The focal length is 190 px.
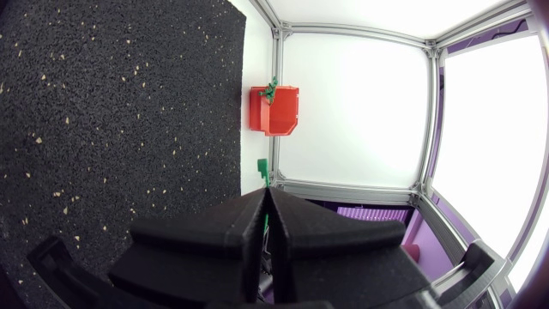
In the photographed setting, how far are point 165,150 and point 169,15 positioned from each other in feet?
0.63

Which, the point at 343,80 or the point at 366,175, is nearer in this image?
the point at 343,80

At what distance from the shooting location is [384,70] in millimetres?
699

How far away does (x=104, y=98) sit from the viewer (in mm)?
142

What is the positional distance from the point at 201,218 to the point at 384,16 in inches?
32.62

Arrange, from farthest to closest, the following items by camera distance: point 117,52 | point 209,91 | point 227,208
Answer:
point 209,91, point 117,52, point 227,208

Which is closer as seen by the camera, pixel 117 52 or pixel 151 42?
pixel 117 52

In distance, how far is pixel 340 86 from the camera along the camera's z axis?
77.1 cm

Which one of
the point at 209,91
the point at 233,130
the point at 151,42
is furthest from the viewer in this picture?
the point at 233,130

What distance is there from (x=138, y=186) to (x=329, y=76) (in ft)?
2.60

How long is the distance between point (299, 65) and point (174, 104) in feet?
2.20

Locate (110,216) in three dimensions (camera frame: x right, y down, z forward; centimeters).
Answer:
(-17.2, 8.5, 15.1)

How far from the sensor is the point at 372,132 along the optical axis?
0.77 meters

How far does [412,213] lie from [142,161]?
3.11m

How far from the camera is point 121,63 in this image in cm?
15.5

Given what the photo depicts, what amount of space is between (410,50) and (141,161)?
40.03 inches

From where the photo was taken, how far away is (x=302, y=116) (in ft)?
2.76

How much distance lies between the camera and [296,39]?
30.64 inches

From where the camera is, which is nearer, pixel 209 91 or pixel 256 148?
pixel 209 91

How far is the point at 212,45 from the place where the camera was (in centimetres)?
32.4

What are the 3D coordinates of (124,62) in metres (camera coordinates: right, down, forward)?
(-0.155, -0.085, 0.159)

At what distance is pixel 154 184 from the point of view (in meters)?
0.23

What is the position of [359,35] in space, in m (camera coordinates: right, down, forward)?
(0.406, -0.453, 0.687)
